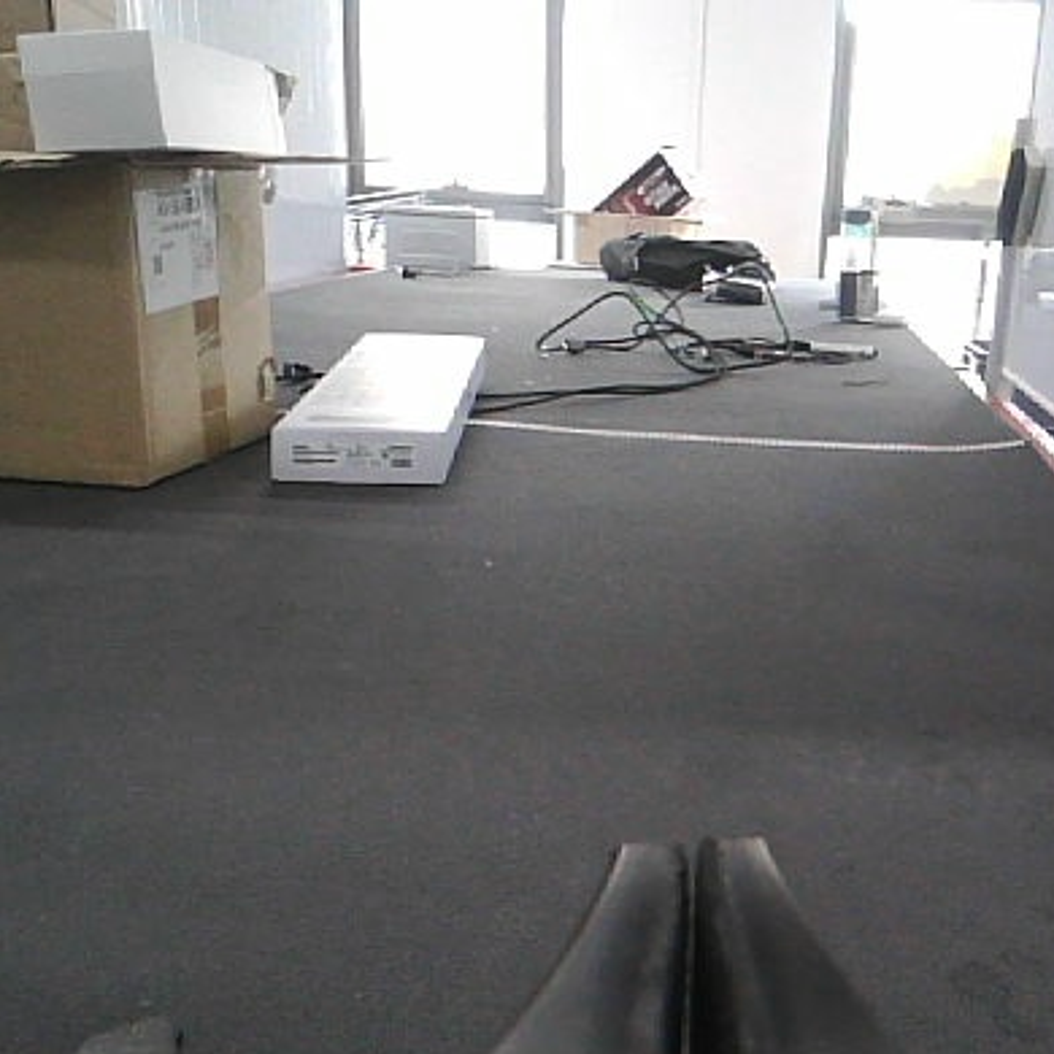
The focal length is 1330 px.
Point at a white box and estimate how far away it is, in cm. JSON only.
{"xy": [385, 417], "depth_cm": 114.7}
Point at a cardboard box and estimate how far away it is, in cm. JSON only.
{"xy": [55, 322], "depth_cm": 102.0}
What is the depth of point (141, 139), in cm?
93.2
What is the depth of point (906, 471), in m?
1.252
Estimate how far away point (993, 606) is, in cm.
86.5
